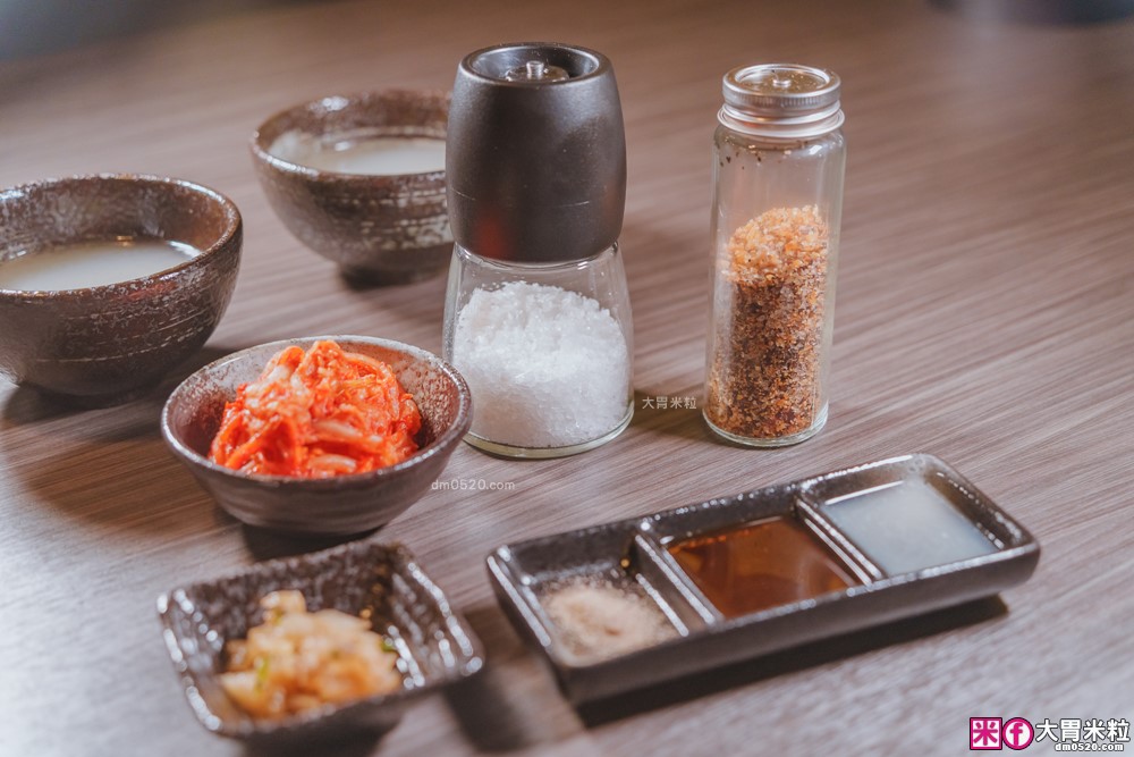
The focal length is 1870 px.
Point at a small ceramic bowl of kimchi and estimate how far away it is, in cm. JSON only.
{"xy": [318, 431], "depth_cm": 60.5}
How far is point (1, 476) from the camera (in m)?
0.660
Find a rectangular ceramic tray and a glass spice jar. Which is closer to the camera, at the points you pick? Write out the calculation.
Rectangular ceramic tray: pixel (769, 627), depth: about 55.5 cm
Glass spice jar: pixel (775, 252), depth: about 63.9 cm
Compare the depths: 55.5 < 63.9
Closer to the camera: rectangular ceramic tray
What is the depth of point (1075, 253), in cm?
81.7
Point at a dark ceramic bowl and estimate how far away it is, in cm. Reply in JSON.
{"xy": [321, 589], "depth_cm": 57.2}
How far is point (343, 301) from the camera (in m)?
0.781
